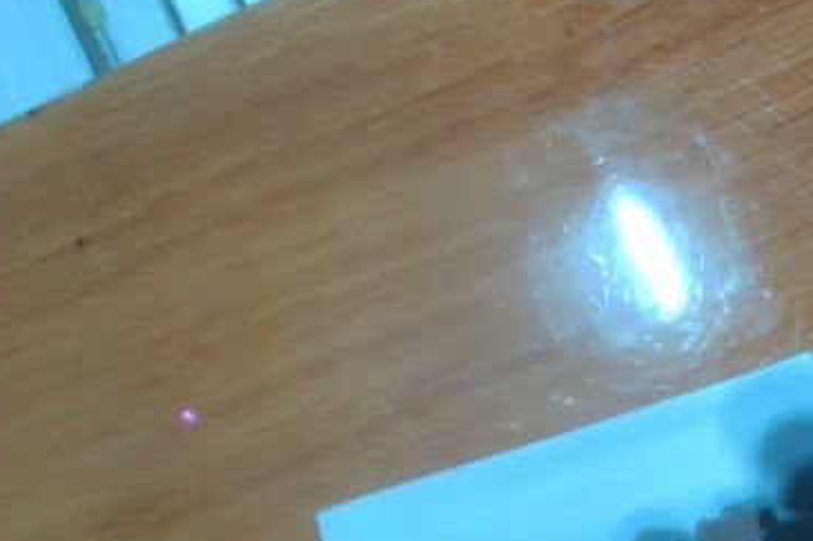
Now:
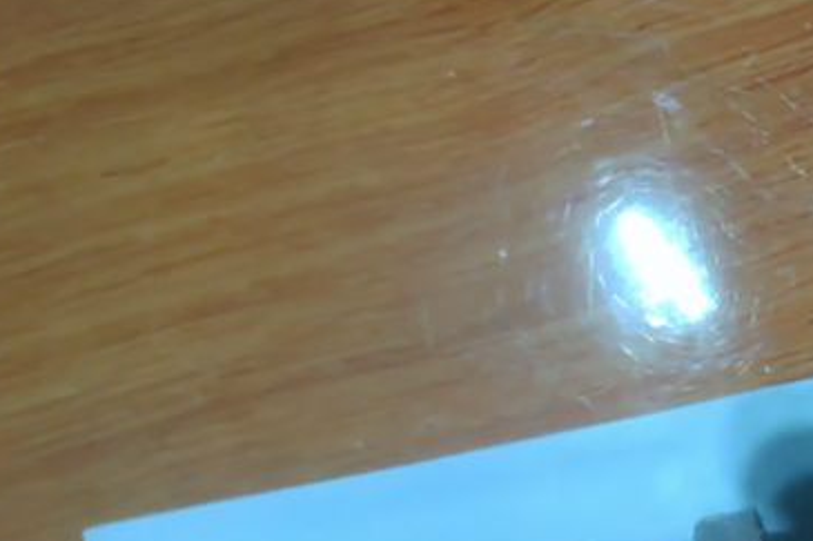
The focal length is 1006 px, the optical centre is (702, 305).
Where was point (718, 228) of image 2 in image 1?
[764, 235]
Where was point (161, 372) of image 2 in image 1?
[358, 392]
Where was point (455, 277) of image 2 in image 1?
[570, 295]
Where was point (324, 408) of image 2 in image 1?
[484, 405]
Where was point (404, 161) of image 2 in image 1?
[521, 212]
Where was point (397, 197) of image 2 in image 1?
[519, 240]
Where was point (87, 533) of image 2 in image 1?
[320, 515]
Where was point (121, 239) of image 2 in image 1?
[315, 295]
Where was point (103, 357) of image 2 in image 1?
[313, 386]
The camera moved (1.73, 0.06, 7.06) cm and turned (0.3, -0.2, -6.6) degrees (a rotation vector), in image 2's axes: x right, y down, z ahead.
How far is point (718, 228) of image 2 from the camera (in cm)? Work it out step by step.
Same point in image 1: (764, 235)
Lens distortion: small
Corrected for the turn = (764, 235) rotated by (-0.3, 0.2, 6.6) degrees = (775, 248)
Parallax in x = 775 − 718 = 57 px
Pixels from centre = 775 − 702 = 73 px
Depth = (focal length × move right − pixels from centre × move ahead) ÷ parallax = (1006 × 1.73 − 73 × 7.06) ÷ 57 = (1740.38 − 515.38) ÷ 57 = 1225 ÷ 57 = 21.5 cm
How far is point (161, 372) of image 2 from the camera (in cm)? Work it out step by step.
Same point in image 1: (358, 392)
Lens distortion: small
Corrected for the turn = (358, 392) rotated by (-0.3, 0.2, 6.6) degrees = (354, 357)
Parallax in x = 354 − 161 = 193 px
Pixels from centre = 354 − 702 = -348 px
Depth = (focal length × move right − pixels from centre × move ahead) ÷ parallax = (1006 × 1.73 − (-348) × 7.06) ÷ 193 = (1740.38 − (-2456.88)) ÷ 193 = 4197.26 ÷ 193 = 21.7 cm
